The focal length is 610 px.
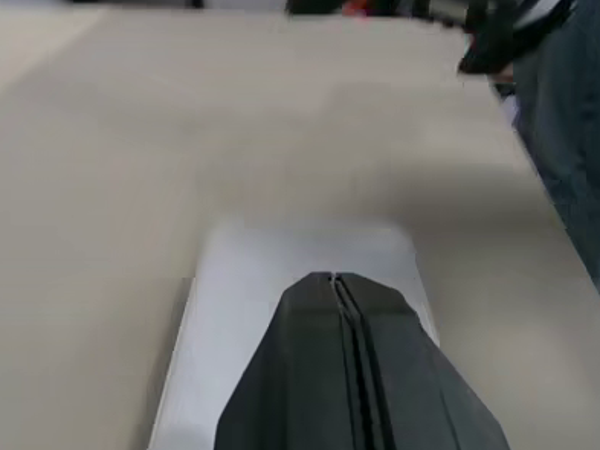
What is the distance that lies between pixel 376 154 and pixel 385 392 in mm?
325

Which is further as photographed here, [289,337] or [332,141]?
[332,141]

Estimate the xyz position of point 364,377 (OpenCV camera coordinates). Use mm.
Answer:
(7, 17, 66)

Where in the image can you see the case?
[263,269]

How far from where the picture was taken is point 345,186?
34.4cm

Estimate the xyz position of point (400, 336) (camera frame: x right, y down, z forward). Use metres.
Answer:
(0.012, 0.014, 0.073)

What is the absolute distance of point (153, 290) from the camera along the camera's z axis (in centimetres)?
25.1

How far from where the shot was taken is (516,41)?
0.243 metres

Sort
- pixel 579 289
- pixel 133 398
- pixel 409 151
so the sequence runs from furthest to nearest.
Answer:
pixel 409 151 > pixel 579 289 > pixel 133 398

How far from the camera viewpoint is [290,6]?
0.903 ft

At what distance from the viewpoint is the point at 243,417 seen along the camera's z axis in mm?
66

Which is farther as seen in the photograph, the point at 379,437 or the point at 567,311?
the point at 567,311

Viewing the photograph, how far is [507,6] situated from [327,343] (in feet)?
0.741

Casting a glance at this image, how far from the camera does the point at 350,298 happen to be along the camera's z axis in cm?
8.3

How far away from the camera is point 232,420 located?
0.068 metres

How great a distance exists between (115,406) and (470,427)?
0.164m

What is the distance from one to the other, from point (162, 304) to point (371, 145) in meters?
0.201

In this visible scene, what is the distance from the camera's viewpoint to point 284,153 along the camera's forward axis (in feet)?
1.241
